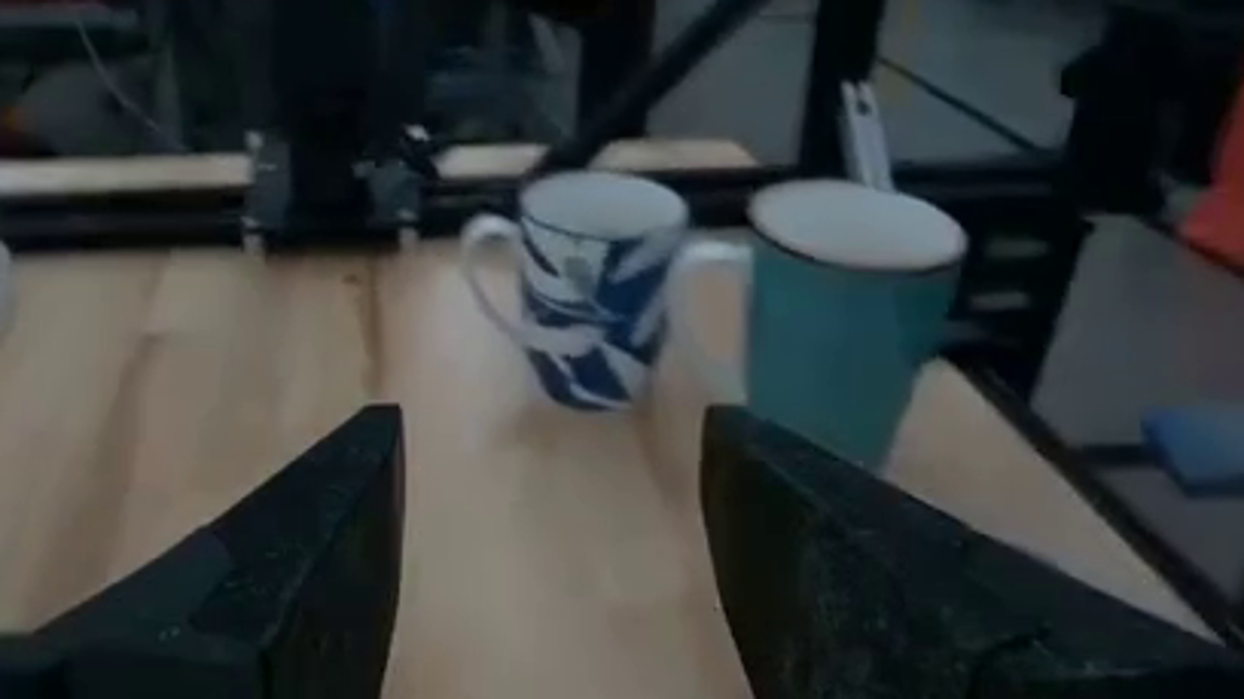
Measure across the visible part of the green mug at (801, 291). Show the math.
Real size ≈ 11.7 cm
Endpoints: (695, 241), (933, 353)
Size in pixels = √((933 − 695)² + (353 − 241)²) = 263 px
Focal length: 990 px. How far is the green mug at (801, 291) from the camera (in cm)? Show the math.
Distance = focal length × real size ÷ size in pixels = 990 × 11.7 ÷ 263 = 44.0 cm
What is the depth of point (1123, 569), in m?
0.421
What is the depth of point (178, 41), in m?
3.165
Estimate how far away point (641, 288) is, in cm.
47.4
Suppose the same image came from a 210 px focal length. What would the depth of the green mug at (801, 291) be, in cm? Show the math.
Distance = focal length × real size ÷ size in pixels = 210 × 11.7 ÷ 263 = 9.3 cm
